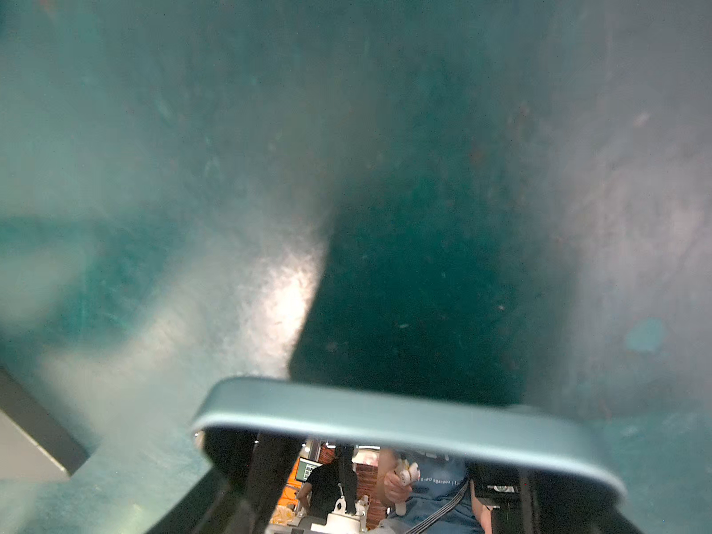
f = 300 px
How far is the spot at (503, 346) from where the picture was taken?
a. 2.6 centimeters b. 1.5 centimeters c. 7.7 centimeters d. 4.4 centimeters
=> c. 7.7 centimeters
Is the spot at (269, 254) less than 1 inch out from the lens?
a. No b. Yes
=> a. No
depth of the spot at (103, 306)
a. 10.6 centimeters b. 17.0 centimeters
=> a. 10.6 centimeters
